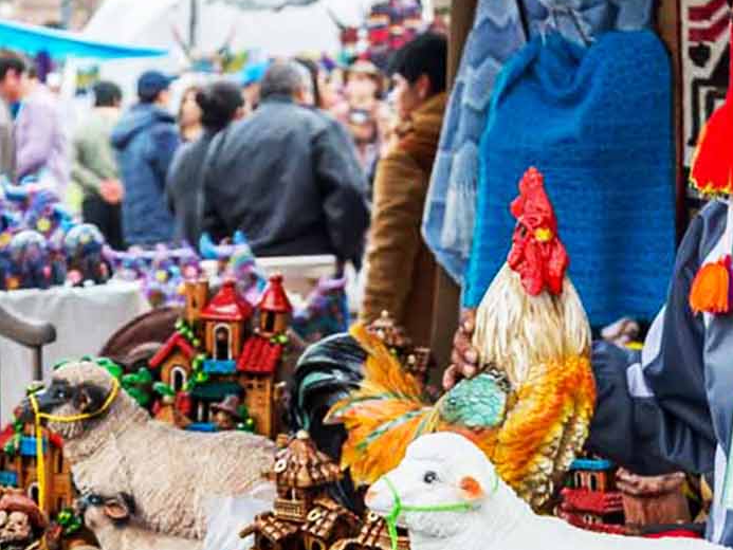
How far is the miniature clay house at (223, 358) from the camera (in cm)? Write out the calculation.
Opposite edges: (270, 276), (269, 437)
Real size ~ 28.7 cm
Size in pixels = sqrt((270 - 269)**2 + (437 - 276)**2) = 161 px
Focal length ~ 1990 px
Depth = focal length * real size / size in pixels = 1990 * 28.7 / 161 = 354.7 cm
